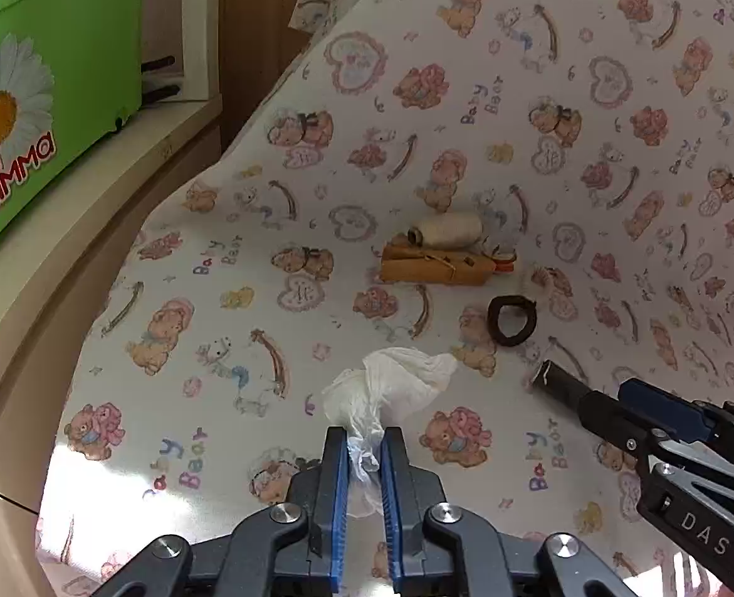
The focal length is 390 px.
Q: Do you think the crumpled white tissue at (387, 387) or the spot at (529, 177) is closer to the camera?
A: crumpled white tissue at (387, 387)
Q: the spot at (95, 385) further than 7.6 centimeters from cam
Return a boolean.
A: true
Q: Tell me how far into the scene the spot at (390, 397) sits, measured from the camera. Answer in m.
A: 0.117
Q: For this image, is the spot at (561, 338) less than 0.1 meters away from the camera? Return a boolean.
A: false
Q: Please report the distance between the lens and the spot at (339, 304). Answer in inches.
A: 8.2
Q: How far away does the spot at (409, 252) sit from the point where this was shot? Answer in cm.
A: 22.6
